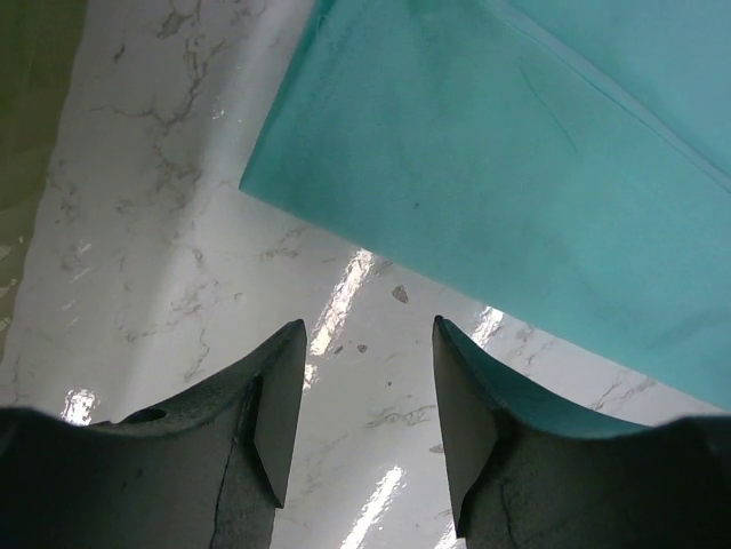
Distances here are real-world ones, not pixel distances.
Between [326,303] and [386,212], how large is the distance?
0.051 metres

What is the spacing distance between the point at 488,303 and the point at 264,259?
11.4cm

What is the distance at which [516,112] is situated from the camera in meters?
0.196

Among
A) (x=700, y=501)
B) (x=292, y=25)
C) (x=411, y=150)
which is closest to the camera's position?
(x=700, y=501)

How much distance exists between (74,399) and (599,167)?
0.880 feet

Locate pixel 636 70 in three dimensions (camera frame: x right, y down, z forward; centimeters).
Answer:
(12.1, -9.4, 20.1)

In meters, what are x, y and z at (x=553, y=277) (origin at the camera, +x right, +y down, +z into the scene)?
(0.095, 0.000, 0.232)

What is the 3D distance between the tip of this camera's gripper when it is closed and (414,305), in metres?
0.075

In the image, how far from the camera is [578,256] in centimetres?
23.1

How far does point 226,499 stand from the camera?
7.1 cm

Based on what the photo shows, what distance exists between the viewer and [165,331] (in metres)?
0.198

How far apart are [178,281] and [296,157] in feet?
0.241

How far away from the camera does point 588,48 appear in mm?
193

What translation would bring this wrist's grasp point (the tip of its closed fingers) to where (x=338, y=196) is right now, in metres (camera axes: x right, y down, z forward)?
(-0.013, -0.053, 0.044)

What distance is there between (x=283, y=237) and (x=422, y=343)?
90 millimetres

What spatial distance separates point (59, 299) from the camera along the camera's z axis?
0.184 meters

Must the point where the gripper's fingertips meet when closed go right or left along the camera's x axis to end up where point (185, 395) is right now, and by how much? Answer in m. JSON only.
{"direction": "left", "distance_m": 0.035}

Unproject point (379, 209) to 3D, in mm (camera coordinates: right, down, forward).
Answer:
(4, -30, 199)

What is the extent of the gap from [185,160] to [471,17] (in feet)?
0.417

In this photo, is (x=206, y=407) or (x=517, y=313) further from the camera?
(x=517, y=313)

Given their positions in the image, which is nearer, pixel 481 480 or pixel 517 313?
pixel 481 480

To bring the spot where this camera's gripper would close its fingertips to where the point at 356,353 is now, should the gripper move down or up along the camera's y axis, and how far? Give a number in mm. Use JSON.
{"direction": "down", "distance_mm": 20}

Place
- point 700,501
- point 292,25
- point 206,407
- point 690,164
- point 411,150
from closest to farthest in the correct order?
point 700,501 < point 206,407 < point 292,25 < point 411,150 < point 690,164

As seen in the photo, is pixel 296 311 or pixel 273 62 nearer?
pixel 273 62

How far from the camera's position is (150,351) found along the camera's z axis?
200 millimetres

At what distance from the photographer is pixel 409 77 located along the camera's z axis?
0.181 metres

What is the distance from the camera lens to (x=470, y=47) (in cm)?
18.2
